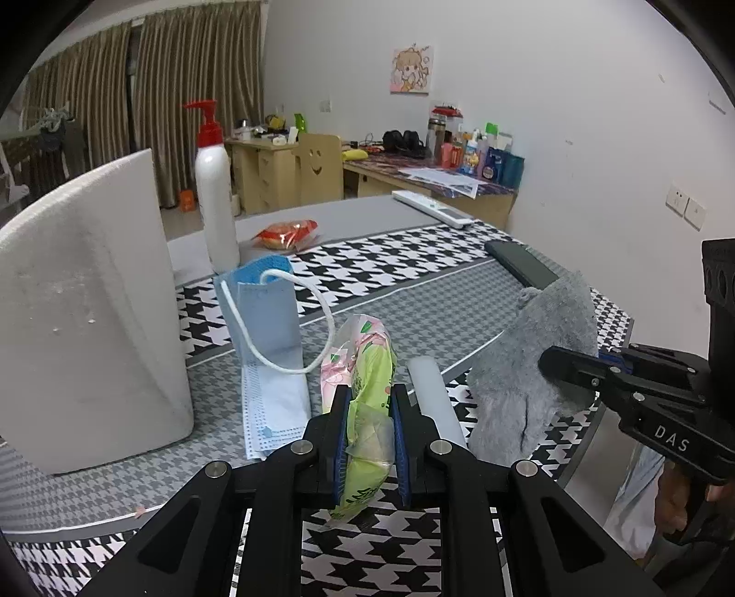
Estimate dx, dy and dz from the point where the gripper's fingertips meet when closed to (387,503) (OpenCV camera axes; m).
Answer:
(0.011, 0.066, 0.002)

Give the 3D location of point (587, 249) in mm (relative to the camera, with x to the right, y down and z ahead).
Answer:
(832, -269, 816)

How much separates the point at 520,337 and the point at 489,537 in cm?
12.6

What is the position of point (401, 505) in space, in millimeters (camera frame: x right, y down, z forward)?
(18, 103, 131)

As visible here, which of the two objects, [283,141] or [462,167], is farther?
[283,141]

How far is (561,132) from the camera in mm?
701

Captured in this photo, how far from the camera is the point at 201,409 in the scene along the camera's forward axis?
16.2 cm

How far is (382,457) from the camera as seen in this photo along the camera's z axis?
0.279 ft

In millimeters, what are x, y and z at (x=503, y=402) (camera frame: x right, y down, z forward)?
(78, 48, 147)

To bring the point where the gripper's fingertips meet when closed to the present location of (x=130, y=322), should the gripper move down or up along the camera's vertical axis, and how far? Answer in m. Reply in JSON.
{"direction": "up", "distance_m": 0.034}

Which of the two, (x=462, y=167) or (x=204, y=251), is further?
(x=462, y=167)

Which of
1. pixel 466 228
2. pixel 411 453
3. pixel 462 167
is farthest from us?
pixel 462 167

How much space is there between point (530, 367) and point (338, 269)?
0.225 meters

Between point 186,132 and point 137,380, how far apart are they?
3.696 m

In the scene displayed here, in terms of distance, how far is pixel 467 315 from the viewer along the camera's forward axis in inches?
10.47

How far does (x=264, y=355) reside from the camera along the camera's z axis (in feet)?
0.593

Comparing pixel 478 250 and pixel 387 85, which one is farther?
pixel 387 85

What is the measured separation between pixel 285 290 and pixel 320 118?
7.702 feet

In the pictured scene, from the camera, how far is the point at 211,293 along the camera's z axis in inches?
10.16

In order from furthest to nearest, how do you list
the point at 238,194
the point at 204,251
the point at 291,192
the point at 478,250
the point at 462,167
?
1. the point at 238,194
2. the point at 291,192
3. the point at 462,167
4. the point at 478,250
5. the point at 204,251

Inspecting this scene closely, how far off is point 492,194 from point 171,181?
11.178 feet

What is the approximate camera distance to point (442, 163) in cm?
102.8

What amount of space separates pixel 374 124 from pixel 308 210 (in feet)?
4.666

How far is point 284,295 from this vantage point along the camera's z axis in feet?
0.495

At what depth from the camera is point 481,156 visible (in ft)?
3.128

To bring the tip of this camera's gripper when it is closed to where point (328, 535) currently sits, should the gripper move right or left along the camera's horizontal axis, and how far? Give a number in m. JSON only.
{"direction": "left", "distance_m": 0.021}

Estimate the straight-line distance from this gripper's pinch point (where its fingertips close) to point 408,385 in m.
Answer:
0.076
